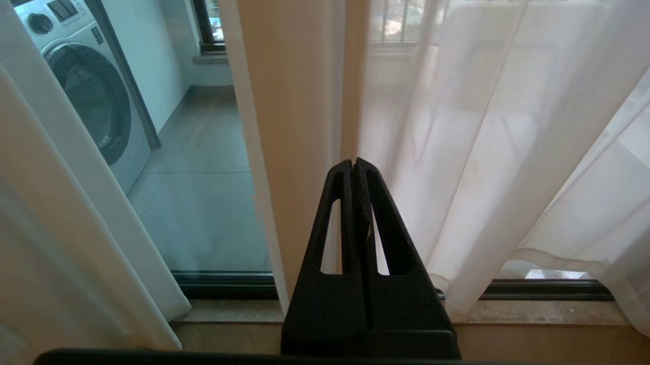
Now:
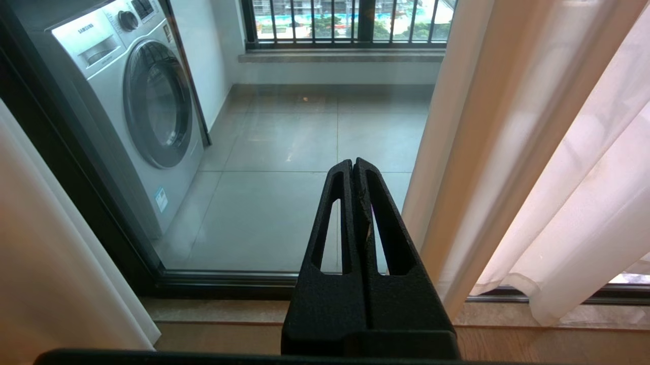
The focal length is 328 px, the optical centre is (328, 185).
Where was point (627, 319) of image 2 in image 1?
[537, 314]
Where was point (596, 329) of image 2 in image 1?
[507, 324]
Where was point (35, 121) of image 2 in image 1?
out of view
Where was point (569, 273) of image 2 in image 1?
[469, 270]
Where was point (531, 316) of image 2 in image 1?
[446, 312]
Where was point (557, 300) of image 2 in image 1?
[462, 296]
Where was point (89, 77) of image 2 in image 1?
out of view
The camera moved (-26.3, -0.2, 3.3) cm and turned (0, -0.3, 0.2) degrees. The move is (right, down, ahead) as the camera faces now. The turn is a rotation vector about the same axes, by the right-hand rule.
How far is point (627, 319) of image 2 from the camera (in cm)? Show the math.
In image 1: (537, 314)
Lens distortion: small
Corrected for the turn = (537, 314) rotated by (0, 0.3, -0.2) degrees = (540, 314)
Shift in x = 540 - 627 = -87 px
Pixels from centre = 540 - 328 = 212 px
Depth = (focal length × move right - pixels from centre × move ahead) / shift = (328 × (-26.3) - 212 × 3.3) / (-87) = (-8626.4 - 699.6) / (-87) = -9326 / (-87) = 107.2 cm
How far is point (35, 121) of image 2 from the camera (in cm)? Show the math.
In image 1: out of view, so can't triangulate
Depth by eye ≈ 67.8 cm
